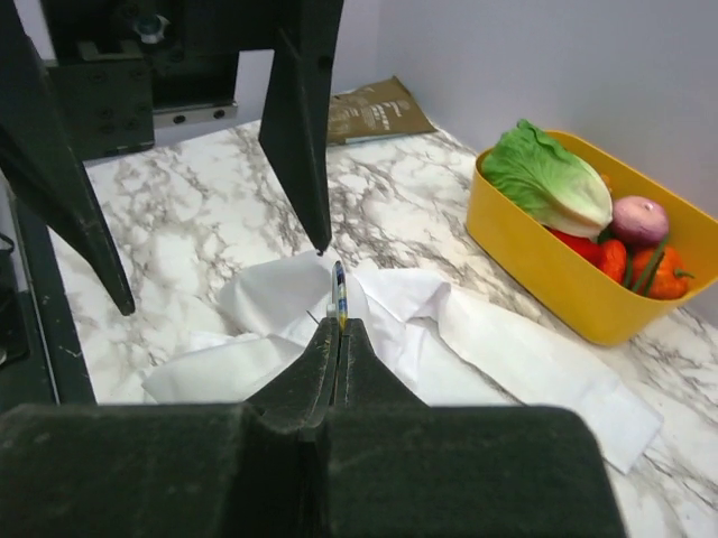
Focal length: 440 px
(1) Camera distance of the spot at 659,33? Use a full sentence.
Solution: The spot at 659,33 sits 51.5 cm from the camera.
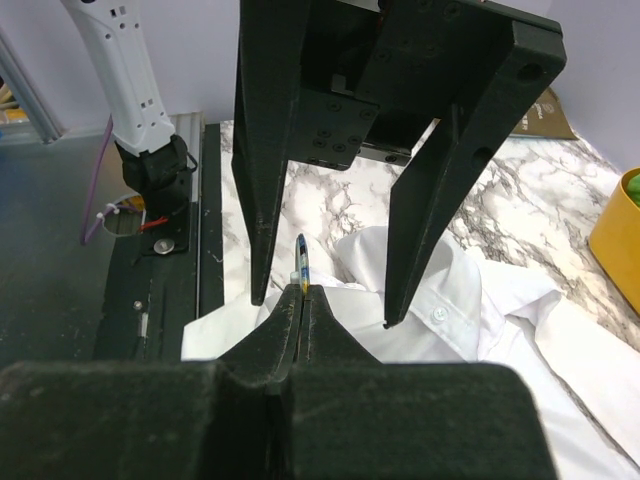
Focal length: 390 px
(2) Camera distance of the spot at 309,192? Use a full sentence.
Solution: The spot at 309,192 sits 67.0 cm from the camera.
